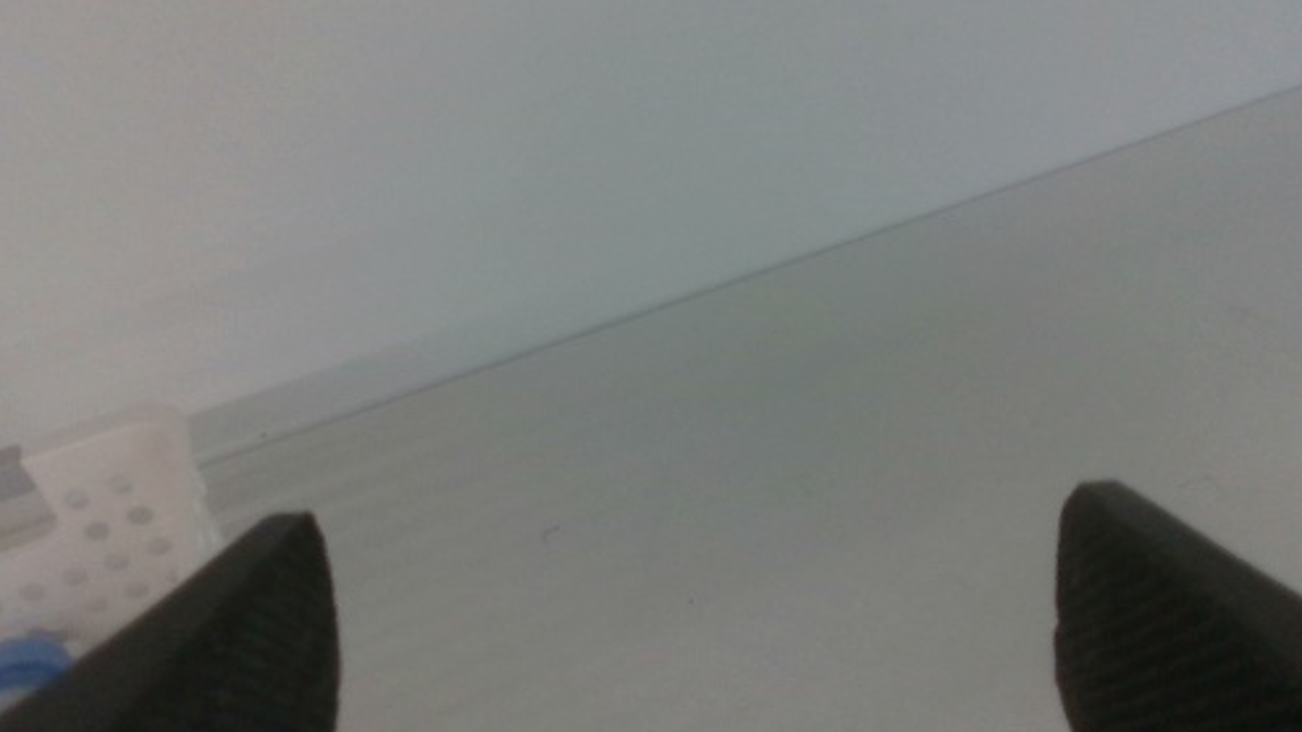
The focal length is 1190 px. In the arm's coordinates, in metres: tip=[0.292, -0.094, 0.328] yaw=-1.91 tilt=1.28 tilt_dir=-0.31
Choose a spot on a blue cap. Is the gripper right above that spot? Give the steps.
Blue cap: pixel (11, 672)
Going straight down, the gripper lands: below the image
Offset right in the image ≈ -0.267 m
Offset up in the image ≈ 0.175 m
Image right, in the arm's axes = (cos(yaw), sin(yaw)) = (cos(-1.91), sin(-1.91)) = (-0.333, -0.943)
Image up, in the arm's axes = (-sin(yaw), cos(yaw)) = (0.943, -0.333)
Move = offset right × image right + offset up × image up = -0.267 × (-0.333, -0.943) + 0.175 × (0.943, -0.333) = (0.254, 0.194) m
Target = tip + move = (0.292, -0.094) + (0.254, 0.194) = (0.546, 0.100) m
Length of the move = √(0.254² + 0.194²) = 0.320 m
Lined up (within 0.02 m)? 0.320 ≥ 0.02, so no
